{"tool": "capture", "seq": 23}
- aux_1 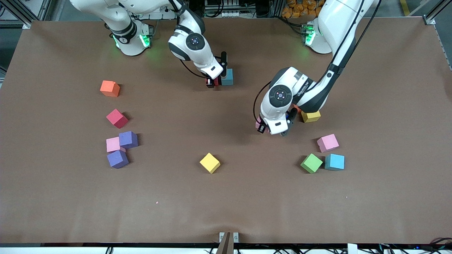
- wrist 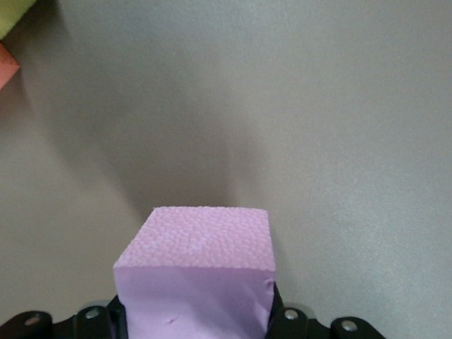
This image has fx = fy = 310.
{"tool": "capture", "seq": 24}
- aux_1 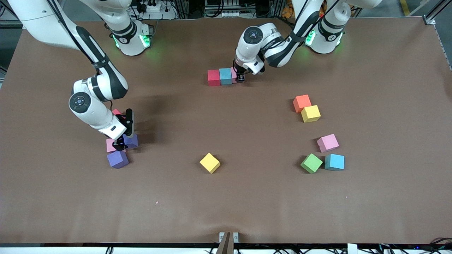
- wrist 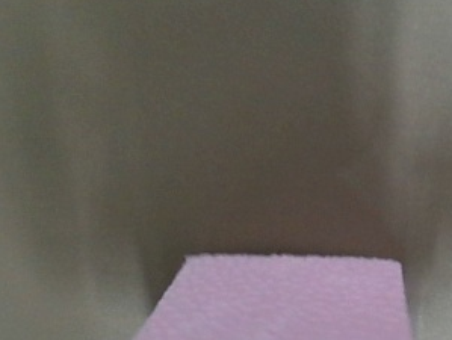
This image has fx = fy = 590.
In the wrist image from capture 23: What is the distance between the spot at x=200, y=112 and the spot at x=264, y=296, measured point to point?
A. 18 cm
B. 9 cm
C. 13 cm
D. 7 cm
C
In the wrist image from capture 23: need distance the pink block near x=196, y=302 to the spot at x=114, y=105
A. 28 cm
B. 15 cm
B
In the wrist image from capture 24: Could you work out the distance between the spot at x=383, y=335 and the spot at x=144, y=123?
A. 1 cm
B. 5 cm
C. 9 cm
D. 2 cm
C
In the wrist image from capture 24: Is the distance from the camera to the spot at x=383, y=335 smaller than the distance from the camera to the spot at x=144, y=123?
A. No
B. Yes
B
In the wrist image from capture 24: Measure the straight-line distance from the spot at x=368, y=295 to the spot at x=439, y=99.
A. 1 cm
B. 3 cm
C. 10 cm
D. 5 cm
D
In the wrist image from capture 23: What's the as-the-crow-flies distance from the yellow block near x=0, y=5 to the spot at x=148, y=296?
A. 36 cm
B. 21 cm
B
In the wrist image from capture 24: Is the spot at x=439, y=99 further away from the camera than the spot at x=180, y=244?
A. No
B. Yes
A
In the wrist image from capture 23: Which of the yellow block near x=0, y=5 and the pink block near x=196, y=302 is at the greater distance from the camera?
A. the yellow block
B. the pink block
A
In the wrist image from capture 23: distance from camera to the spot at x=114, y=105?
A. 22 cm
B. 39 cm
A
